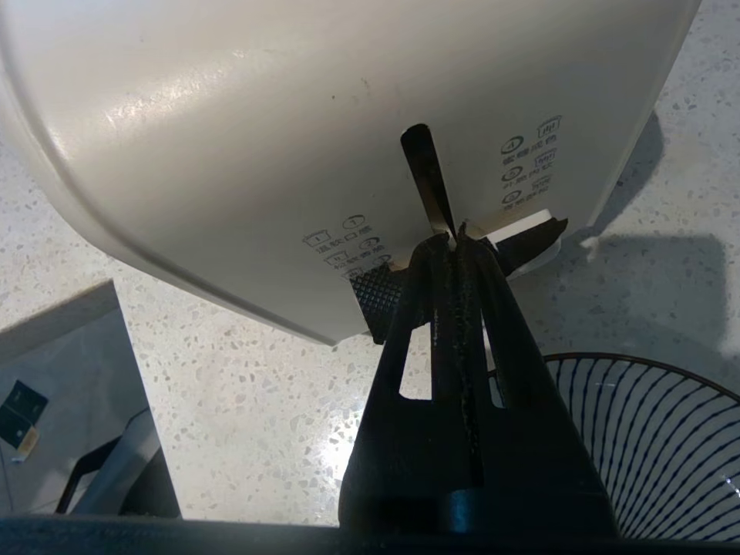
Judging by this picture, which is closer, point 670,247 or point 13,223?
point 670,247

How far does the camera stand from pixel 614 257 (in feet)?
0.69

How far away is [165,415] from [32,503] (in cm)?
117.8

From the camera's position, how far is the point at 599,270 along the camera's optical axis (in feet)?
0.70

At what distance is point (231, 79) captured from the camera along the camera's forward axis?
7.5cm

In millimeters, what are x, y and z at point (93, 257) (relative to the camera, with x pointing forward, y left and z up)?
(268, 143, 10)

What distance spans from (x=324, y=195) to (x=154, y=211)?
1.12 inches

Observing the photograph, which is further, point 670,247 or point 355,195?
point 670,247

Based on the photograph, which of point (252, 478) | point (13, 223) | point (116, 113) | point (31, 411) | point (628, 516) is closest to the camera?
point (116, 113)

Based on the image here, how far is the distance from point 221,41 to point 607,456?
7.87 inches

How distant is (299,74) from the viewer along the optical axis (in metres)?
0.07

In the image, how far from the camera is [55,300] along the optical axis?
0.878ft

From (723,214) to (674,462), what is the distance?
10.7 cm

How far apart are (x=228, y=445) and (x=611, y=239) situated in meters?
0.20

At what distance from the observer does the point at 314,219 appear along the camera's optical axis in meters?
0.10

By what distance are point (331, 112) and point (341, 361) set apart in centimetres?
16.5

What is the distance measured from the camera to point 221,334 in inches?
9.59

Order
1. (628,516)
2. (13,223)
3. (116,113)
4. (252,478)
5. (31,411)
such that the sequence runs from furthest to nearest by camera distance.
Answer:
(31,411)
(13,223)
(252,478)
(628,516)
(116,113)

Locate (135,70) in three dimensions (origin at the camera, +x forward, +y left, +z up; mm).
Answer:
(76, 35, 31)

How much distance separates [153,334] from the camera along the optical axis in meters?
0.25

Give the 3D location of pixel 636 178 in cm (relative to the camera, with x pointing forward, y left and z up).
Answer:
(21.6, -12.0, 4.5)

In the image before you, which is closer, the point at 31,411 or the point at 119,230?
the point at 119,230

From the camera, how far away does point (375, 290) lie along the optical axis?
0.13 meters
